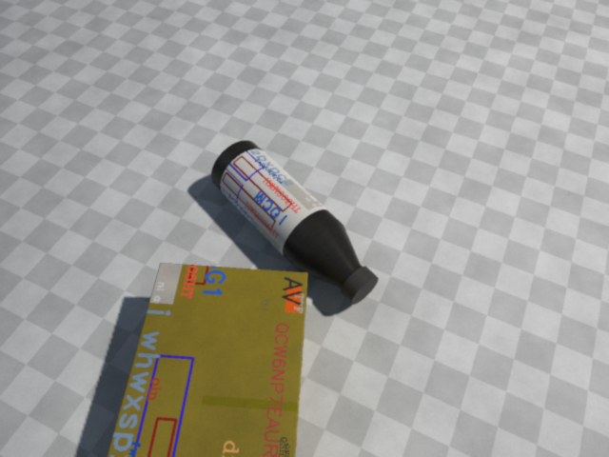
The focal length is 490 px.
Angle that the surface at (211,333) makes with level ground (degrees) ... 0
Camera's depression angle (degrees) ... 55
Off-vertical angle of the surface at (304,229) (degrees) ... 68
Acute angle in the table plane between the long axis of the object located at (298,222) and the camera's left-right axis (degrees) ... 49
